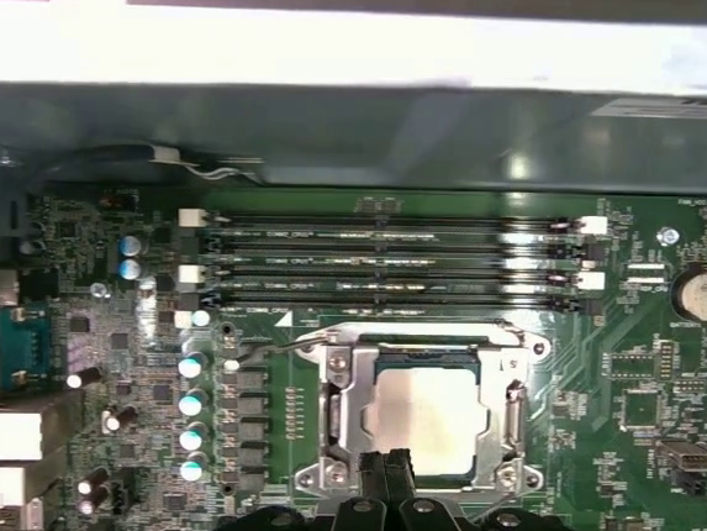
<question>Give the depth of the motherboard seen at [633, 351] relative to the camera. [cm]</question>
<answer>20.0 cm</answer>
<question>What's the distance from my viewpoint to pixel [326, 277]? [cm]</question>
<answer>19.4 cm</answer>
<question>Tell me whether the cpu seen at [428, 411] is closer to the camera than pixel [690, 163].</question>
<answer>no</answer>
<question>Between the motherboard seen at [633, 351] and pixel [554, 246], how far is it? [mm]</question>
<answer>57 mm</answer>
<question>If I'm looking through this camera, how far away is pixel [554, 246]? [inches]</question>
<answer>7.6 in</answer>
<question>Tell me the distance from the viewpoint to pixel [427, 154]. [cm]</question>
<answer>13.7 cm</answer>
